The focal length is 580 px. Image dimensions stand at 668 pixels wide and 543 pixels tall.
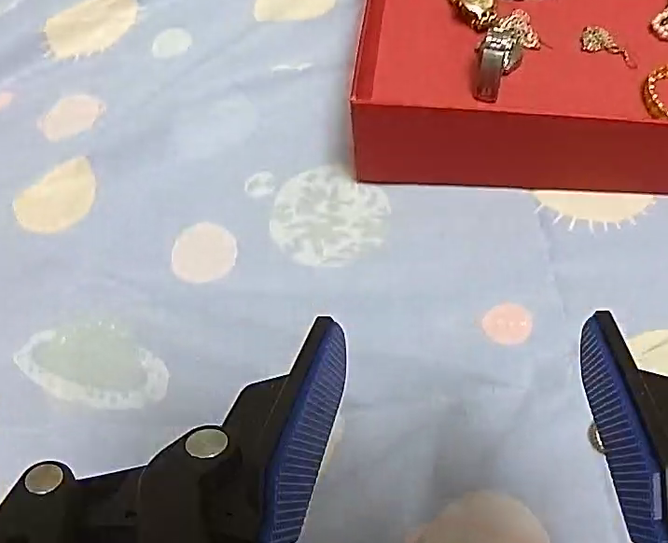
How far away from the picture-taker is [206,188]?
25.7 centimetres

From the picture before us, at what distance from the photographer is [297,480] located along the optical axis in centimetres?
9.2

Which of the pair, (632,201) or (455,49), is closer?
(632,201)

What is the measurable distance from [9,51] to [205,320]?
246mm

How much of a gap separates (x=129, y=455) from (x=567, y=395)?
0.163 metres

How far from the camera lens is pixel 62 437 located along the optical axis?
0.204 meters

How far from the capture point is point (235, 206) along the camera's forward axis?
0.251 m

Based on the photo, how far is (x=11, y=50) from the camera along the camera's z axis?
0.319m

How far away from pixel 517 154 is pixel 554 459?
0.397ft

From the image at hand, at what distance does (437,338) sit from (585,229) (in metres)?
0.082

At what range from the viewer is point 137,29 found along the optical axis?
319 millimetres

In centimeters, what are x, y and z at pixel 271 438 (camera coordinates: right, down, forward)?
(-1.1, 2.7, 9.1)

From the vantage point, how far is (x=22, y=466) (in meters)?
0.198

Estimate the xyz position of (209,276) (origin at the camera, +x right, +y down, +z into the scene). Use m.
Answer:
(-0.051, 0.003, 0.235)

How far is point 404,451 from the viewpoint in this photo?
19.4cm

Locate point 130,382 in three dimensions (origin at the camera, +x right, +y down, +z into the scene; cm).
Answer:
(-8.1, 4.4, 21.5)

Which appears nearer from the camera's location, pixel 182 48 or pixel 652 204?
pixel 652 204

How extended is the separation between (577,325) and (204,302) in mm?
147

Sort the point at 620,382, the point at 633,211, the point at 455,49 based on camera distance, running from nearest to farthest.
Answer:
1. the point at 620,382
2. the point at 633,211
3. the point at 455,49

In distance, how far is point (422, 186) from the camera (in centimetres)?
24.8

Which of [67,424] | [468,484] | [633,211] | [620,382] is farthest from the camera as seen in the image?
[633,211]

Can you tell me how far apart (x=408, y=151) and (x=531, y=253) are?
2.58 inches

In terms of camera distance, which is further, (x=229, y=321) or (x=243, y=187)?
(x=243, y=187)
